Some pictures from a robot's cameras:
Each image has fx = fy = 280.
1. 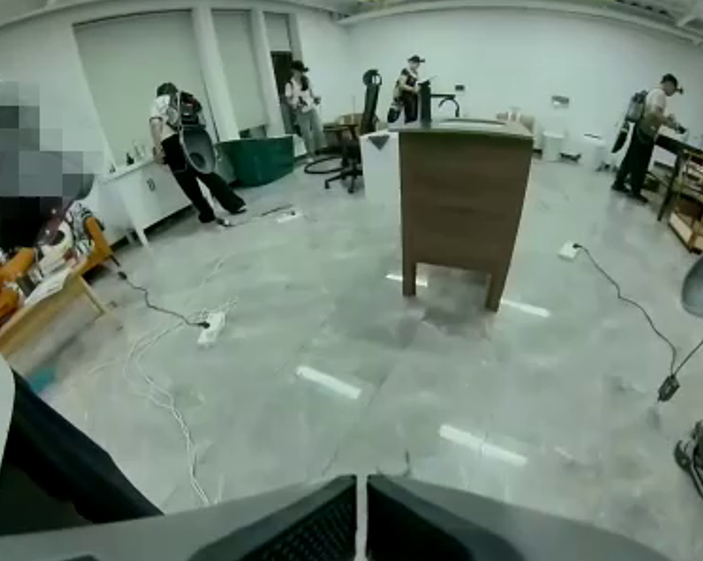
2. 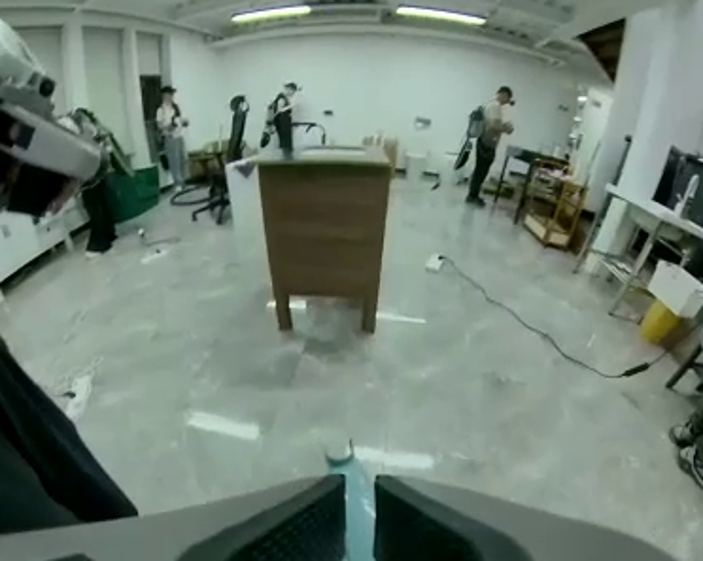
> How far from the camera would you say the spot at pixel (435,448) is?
The depth is 0.82 m.
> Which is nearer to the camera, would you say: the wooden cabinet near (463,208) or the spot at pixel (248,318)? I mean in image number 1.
The wooden cabinet near (463,208) is nearer.
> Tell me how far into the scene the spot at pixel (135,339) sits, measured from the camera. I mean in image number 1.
The spot at pixel (135,339) sits about 1.38 m away.
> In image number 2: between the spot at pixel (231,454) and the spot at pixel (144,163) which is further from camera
The spot at pixel (144,163), by depth.
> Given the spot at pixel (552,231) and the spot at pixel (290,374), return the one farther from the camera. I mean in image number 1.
The spot at pixel (552,231).
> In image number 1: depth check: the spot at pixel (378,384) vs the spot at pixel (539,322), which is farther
It would be the spot at pixel (539,322).
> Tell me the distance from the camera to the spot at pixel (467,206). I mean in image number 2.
Approximately 3.58 m.
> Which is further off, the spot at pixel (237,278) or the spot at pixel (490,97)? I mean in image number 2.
Looks like the spot at pixel (490,97).
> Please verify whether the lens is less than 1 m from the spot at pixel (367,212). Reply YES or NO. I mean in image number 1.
NO
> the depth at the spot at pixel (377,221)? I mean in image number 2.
Maybe 1.06 m.
